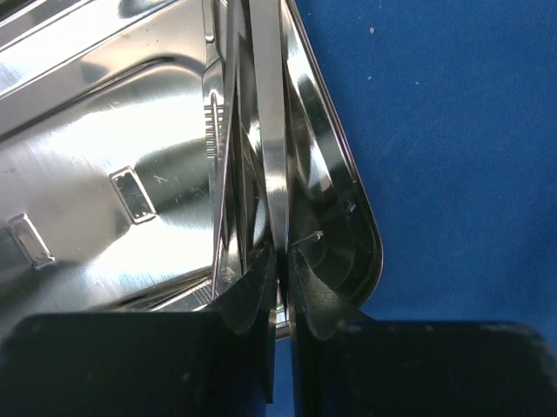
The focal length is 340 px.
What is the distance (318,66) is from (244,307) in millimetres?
86

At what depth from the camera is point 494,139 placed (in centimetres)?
12.7

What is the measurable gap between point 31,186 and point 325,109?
0.437 feet

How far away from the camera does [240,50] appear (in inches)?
4.75

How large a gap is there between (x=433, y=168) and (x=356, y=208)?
3.4cm

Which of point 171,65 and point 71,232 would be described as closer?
point 171,65

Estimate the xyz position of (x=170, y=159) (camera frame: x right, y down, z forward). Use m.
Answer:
(-0.047, -0.022, 0.140)

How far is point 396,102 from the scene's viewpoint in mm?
127

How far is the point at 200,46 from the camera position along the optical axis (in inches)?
4.89

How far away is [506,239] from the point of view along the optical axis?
0.451 ft

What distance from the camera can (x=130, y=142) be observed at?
140 millimetres

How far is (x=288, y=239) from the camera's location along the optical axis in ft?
0.434

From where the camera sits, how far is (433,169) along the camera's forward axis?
0.436 feet

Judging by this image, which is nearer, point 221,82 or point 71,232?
point 221,82

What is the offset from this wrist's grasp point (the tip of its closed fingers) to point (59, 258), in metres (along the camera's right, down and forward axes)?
(-0.106, 0.003, 0.011)

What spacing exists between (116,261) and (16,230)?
0.160 feet

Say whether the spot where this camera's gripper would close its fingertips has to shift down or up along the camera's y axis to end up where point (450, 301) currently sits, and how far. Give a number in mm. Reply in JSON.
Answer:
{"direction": "down", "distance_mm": 20}

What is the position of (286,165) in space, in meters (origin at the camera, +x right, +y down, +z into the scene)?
(0.000, -0.018, 0.124)

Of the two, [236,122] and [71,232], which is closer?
[236,122]

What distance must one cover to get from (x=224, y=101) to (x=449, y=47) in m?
0.083

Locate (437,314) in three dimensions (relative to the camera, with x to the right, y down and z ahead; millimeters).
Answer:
(67, 44, 150)

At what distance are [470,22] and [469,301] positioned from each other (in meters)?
0.110

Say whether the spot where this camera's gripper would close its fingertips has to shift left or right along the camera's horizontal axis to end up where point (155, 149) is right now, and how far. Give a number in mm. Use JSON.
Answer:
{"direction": "left", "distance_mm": 52}

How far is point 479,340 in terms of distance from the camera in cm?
3.2

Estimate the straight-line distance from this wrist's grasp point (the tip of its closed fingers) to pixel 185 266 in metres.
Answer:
0.045
